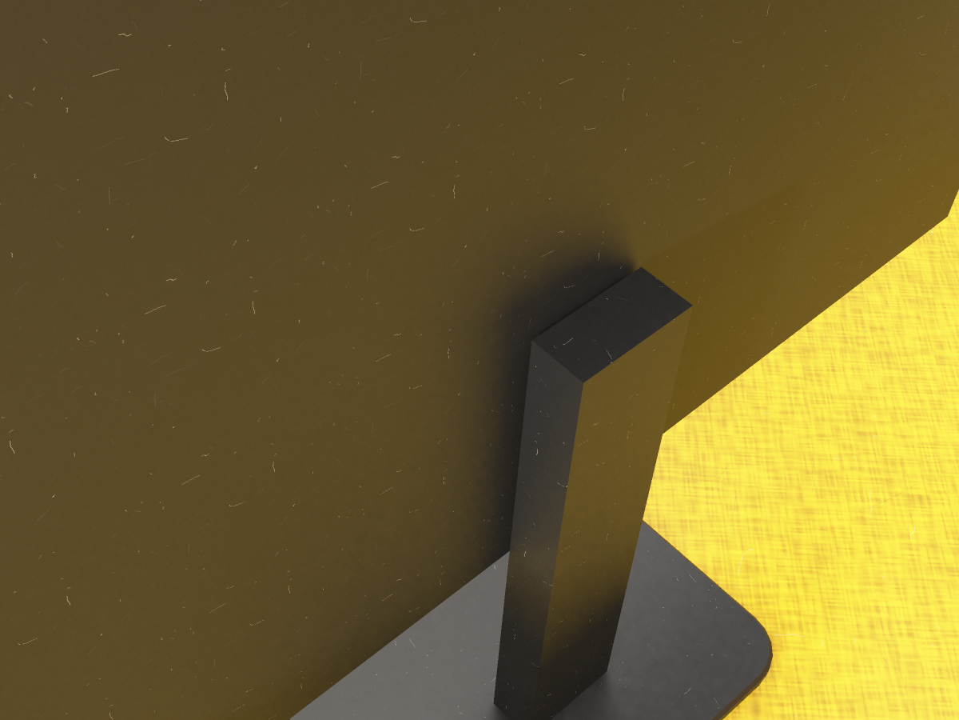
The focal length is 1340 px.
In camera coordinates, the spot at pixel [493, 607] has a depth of 69.8 cm.
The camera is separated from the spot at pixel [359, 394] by 40.5 cm.
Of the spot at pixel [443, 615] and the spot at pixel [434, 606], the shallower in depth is the spot at pixel [434, 606].
